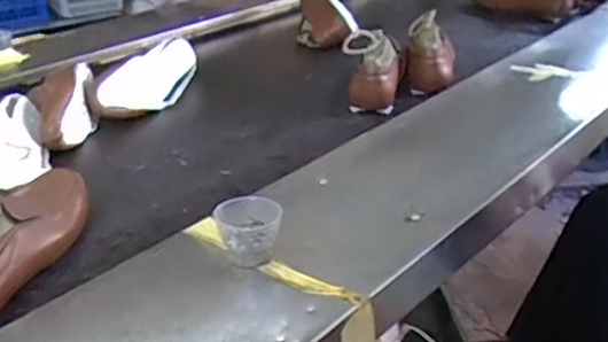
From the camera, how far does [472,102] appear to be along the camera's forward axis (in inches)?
41.64

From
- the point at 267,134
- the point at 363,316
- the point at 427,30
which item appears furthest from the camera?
the point at 427,30

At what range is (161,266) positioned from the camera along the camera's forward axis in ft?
2.077

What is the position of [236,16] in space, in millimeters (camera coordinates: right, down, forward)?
(-168, -386, 1626)

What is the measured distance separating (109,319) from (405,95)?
29.58 inches

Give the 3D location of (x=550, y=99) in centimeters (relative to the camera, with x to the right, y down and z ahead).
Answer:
(39.8, -11.6, 105.0)

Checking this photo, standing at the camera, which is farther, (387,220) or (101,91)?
(101,91)

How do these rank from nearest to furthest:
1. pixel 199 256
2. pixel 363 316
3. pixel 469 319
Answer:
pixel 363 316 < pixel 199 256 < pixel 469 319

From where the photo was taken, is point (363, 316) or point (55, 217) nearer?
point (363, 316)

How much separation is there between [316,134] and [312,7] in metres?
0.557

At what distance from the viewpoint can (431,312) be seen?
140.2 centimetres

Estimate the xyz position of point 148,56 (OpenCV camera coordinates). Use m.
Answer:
(-0.272, -0.200, 1.137)

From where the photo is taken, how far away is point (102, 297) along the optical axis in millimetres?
589

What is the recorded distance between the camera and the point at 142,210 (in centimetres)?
81.2

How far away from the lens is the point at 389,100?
1.074 metres

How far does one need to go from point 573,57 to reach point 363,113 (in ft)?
2.325

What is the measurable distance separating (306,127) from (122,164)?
0.296 m

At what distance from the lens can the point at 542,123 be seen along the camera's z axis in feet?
3.319

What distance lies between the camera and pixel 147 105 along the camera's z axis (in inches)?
44.11

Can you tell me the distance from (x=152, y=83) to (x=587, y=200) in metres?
0.731

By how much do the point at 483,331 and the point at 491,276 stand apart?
0.255 metres

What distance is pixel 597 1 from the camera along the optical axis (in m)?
1.879

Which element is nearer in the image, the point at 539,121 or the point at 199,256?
the point at 199,256
